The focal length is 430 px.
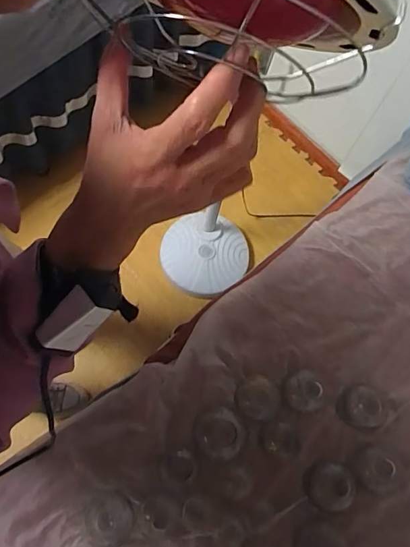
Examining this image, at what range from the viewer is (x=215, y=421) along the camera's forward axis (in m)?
0.625

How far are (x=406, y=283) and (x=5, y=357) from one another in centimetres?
70.0

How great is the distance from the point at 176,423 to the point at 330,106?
1155 mm

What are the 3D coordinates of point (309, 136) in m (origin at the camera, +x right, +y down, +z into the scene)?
(0.363, -0.477, 1.532)

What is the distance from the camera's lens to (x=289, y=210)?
4.968ft

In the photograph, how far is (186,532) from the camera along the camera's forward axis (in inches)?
24.56

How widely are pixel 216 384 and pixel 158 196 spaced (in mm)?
473

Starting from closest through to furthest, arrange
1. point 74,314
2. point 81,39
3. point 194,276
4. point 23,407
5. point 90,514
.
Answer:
point 74,314 < point 23,407 < point 90,514 < point 81,39 < point 194,276

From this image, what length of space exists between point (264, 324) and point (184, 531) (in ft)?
1.108

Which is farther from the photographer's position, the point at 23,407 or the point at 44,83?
the point at 44,83

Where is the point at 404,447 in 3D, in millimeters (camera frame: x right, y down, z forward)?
(307, 268, 680)

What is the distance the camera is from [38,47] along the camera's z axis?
102.0cm

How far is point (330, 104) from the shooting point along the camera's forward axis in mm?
1405

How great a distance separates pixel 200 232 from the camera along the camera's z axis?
138.1 centimetres

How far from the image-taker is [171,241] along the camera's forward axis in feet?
4.536

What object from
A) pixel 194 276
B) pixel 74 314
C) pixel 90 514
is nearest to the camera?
pixel 74 314

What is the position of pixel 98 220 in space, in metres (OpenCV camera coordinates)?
(-0.079, -0.039, 0.319)

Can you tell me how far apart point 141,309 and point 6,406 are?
1.033m

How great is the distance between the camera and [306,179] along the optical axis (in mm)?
1572

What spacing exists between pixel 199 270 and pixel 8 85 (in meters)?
0.720

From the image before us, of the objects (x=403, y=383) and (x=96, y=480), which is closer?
(x=96, y=480)

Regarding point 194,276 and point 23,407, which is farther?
point 194,276

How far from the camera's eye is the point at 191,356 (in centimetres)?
70.0
